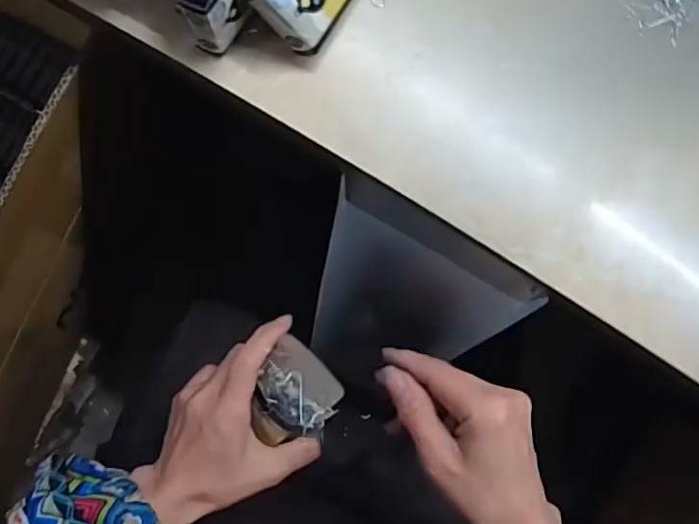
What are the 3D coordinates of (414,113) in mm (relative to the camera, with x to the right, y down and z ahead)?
(39, -88, 346)

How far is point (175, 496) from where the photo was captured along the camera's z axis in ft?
1.155

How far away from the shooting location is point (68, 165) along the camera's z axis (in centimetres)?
42.8

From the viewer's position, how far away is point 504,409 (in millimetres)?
300

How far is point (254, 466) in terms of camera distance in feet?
1.195

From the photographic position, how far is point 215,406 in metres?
0.358

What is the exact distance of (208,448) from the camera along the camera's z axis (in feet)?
1.161

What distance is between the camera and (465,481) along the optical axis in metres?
0.296

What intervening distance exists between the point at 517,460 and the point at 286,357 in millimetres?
157

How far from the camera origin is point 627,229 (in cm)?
35.9

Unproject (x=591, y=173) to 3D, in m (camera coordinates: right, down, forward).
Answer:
(0.156, -0.056, 0.358)

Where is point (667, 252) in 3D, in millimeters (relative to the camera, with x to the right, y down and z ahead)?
(215, -4, 362)

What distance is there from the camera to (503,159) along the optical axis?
13.90 inches
